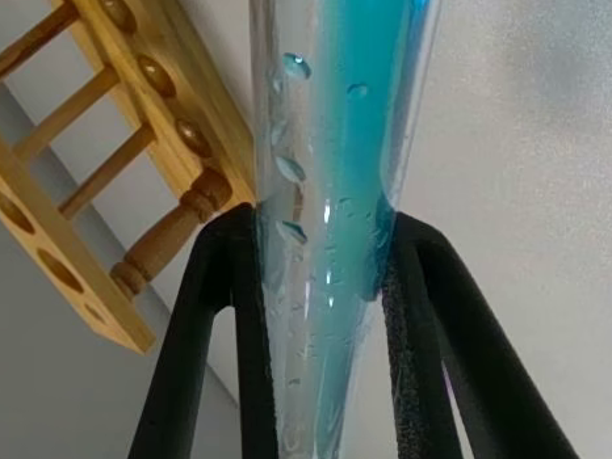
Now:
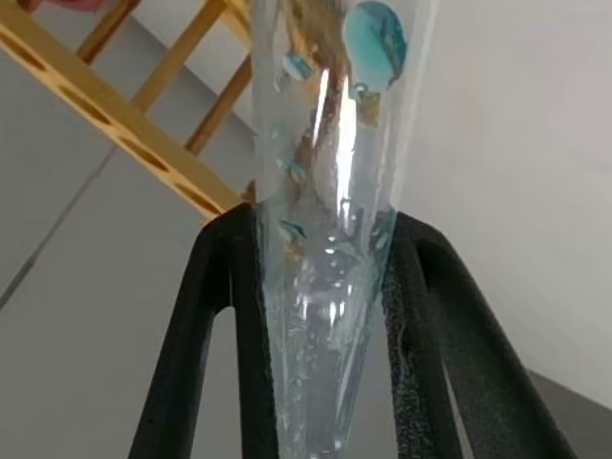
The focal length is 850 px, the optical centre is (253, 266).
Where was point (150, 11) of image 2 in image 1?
[25, 79]
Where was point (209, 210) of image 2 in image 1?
[69, 284]
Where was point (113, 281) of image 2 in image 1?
out of view
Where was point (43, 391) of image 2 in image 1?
out of view
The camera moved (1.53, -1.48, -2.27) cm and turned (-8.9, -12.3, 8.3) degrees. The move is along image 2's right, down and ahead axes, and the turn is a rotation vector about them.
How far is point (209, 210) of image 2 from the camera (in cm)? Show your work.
Match in image 1: (69, 284)
Lens distortion: small
Corrected for the turn = (69, 284) rotated by (8.9, 12.3, -8.3) degrees = (248, 165)
Shift in y = 165 − 210 = -45 px
Pixels from centre = 165 − 266 = -101 px
Depth = (focal length × move down − pixels from centre × move ahead) / shift = (850 × (-1.48) − (-101) × (-2.27)) / (-45) = (-1258 − 229.27) / (-45) = -1487.27 / (-45) = 33.1 cm
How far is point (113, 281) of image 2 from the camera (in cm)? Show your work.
Match in image 1: out of view, so can't triangulate
Estimated depth ≈ 56.5 cm
